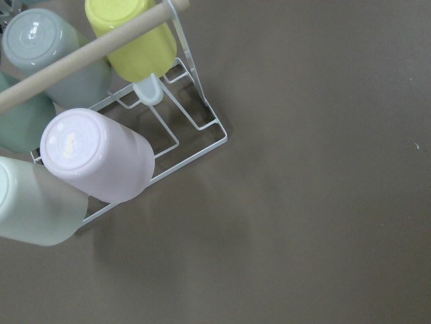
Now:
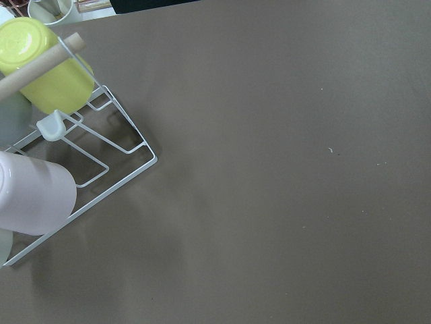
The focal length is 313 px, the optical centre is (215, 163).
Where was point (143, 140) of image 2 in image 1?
[215, 118]
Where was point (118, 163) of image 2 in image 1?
[188, 139]
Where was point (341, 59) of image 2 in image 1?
out of view
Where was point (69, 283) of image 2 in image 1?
[130, 255]
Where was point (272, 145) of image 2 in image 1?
[352, 135]
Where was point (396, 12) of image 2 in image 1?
out of view
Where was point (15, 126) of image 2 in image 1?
[96, 90]
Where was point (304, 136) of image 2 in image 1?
[388, 128]
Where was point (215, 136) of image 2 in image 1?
[291, 119]
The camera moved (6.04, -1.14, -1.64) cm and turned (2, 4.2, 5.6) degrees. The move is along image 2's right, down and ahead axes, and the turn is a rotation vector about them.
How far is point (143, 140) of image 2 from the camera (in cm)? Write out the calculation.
Match in image 1: (215, 118)
Lens distortion: small
Corrected for the turn = (215, 118) rotated by (-2, -4.2, -5.6) degrees = (188, 130)
Parallax in x = 188 - 143 = 45 px
Pixels from centre = 188 - 215 = -27 px
Depth = (focal length × move right - pixels from centre × move ahead) / parallax = (313 × 6.04 - (-27) × (-1.64)) / 45 = (1890.52 - 44.28) / 45 = 1846.24 / 45 = 41.0 cm
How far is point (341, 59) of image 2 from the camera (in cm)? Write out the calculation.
Match in image 1: out of view, so can't triangulate
Depth by eye ≈ 43.6 cm
